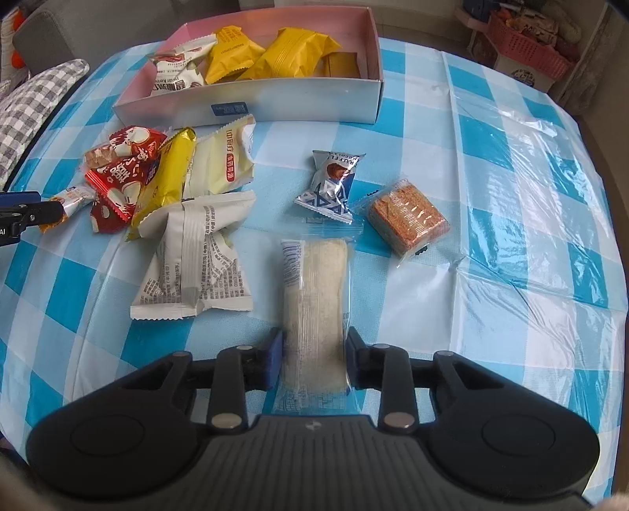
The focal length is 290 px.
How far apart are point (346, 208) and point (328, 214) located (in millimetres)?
14

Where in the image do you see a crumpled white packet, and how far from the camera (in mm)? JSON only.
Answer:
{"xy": [197, 263], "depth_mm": 148}

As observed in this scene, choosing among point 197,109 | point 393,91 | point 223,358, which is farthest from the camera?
point 393,91

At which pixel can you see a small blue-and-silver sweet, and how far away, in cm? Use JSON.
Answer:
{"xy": [332, 185], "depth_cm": 18.6}

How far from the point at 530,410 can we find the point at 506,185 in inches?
8.76

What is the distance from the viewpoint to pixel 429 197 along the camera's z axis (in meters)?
0.202

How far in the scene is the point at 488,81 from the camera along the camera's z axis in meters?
0.268

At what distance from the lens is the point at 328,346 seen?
0.137 metres

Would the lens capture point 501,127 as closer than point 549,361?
No

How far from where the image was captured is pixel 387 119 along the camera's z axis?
233mm

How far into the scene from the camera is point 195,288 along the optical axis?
6.12 inches

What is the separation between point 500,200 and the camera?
201 millimetres

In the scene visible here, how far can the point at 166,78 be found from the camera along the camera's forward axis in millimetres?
218

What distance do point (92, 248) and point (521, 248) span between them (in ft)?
1.170

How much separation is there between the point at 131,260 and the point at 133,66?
34.9 centimetres

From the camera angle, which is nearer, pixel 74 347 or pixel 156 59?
pixel 74 347

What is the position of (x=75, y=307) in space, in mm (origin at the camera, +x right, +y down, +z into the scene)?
(-197, 34, 184)

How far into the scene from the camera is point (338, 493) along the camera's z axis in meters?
0.037

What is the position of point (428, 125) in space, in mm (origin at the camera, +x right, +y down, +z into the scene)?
(107, -130, 230)

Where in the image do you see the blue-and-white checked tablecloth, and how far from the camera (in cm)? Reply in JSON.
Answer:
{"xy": [491, 189], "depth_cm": 20.5}

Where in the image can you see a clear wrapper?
[315, 299]
